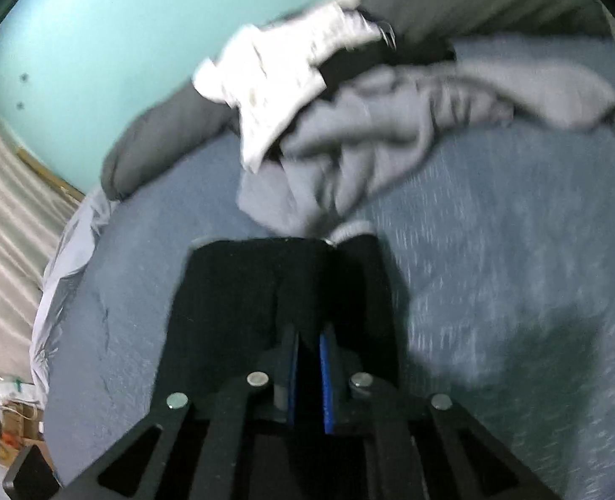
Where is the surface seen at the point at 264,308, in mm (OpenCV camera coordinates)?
(-29, 39, 171)

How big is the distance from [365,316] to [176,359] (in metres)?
0.158

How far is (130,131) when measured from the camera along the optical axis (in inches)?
30.30

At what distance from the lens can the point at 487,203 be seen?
16.9 cm

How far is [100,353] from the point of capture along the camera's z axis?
377mm

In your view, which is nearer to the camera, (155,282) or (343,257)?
(343,257)

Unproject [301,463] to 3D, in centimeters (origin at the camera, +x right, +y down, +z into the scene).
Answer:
(-0.3, 9.3, 8.5)

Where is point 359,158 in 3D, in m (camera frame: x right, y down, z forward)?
(0.053, -0.094, 0.249)

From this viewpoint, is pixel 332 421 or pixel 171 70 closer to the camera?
pixel 332 421

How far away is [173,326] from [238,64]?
533mm

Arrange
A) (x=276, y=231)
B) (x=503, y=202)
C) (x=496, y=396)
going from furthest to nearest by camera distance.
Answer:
(x=276, y=231)
(x=503, y=202)
(x=496, y=396)

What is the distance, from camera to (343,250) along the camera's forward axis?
7.53 inches

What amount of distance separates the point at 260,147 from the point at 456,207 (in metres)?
0.263

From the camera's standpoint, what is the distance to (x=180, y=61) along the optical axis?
693 mm

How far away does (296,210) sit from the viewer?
0.233 m

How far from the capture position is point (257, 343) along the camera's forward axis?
0.157 meters

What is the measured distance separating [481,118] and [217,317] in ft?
1.084

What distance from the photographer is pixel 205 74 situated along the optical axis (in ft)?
1.817

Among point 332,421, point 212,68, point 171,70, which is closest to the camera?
point 332,421

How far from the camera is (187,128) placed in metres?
0.598

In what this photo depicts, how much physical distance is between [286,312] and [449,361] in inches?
4.22

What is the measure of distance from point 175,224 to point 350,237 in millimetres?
386

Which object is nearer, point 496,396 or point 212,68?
point 496,396
